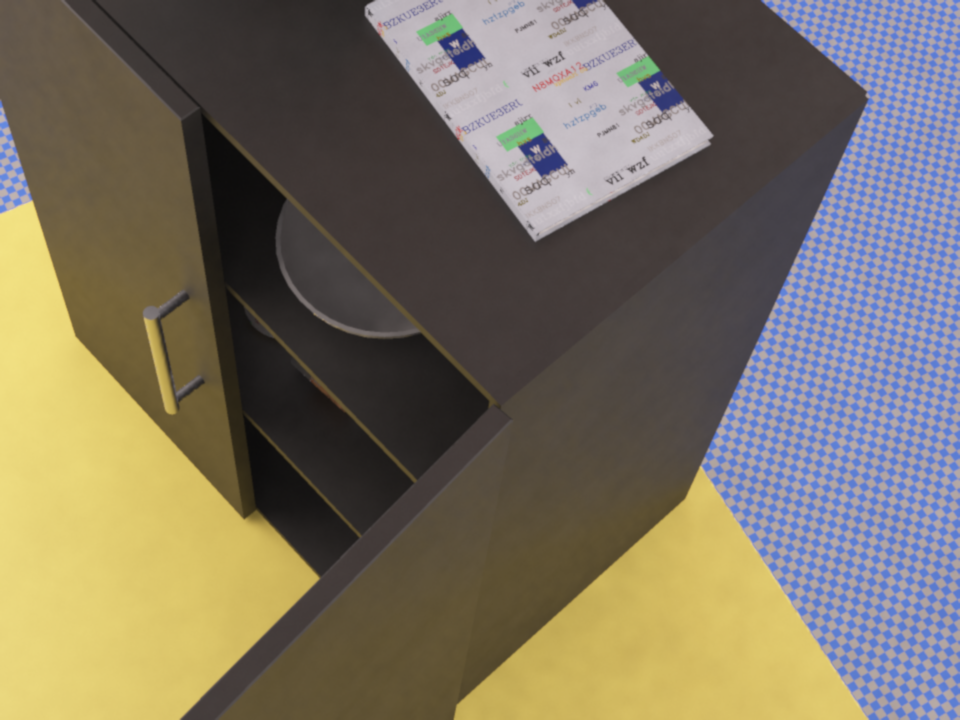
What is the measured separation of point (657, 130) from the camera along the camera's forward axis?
1028 mm

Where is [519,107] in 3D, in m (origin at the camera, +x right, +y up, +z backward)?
(0.023, 0.145, -1.028)

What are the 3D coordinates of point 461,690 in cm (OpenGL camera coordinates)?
(-1.6, -27.9, -151.2)

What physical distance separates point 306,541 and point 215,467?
0.356 ft

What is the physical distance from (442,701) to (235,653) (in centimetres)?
23.4

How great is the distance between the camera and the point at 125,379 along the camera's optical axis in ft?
5.309

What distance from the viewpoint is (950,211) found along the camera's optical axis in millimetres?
2601

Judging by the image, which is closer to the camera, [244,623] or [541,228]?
[541,228]

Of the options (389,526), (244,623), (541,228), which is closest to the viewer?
(389,526)

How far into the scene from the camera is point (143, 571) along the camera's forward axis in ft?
5.190

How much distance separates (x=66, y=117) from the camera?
3.963ft

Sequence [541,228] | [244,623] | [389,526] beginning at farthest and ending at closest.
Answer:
[244,623] > [541,228] > [389,526]

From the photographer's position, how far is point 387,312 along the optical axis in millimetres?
1212

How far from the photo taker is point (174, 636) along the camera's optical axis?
5.113 feet

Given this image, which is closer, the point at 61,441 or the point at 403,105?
the point at 403,105

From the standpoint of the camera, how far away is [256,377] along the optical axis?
142.6 centimetres

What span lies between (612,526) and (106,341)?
475 mm

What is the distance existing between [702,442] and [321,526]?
35.4cm

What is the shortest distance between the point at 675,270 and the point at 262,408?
0.495m

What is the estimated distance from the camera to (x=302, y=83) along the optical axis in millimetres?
1037

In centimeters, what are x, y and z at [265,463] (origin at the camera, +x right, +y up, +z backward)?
(-19.4, -9.4, -162.4)

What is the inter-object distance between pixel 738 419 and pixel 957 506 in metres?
0.312
